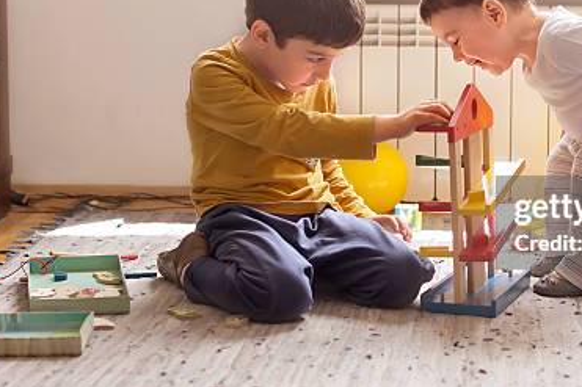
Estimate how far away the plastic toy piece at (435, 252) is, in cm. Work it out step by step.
Edges: (419, 251), (452, 252)
True span ~ 5.3 cm
Span in pixels = sqrt((452 - 419)**2 + (252 - 251)**2) = 33 px
Focal length ~ 1340 px
Distance = focal length * true span / span in pixels = 1340 * 5.3 / 33 = 215.2 cm
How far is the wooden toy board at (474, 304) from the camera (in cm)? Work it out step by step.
Edges: (419, 298), (528, 289)
True span ~ 16.5 cm
Span in pixels = sqrt((528 - 419)**2 + (298 - 289)**2) = 109 px
Distance = focal length * true span / span in pixels = 1340 * 16.5 / 109 = 202.8 cm
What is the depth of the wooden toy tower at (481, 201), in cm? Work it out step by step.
Edges: (475, 84), (467, 314)
True span ~ 34.9 cm
Span in pixels = sqrt((475 - 467)**2 + (314 - 84)**2) = 230 px
Distance = focal length * true span / span in pixels = 1340 * 34.9 / 230 = 203.3 cm
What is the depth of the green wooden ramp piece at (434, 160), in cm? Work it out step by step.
Edges: (414, 160), (449, 162)
True span ~ 5.4 cm
Span in pixels = sqrt((449 - 414)**2 + (162 - 160)**2) = 35 px
Distance = focal length * true span / span in pixels = 1340 * 5.4 / 35 = 206.7 cm
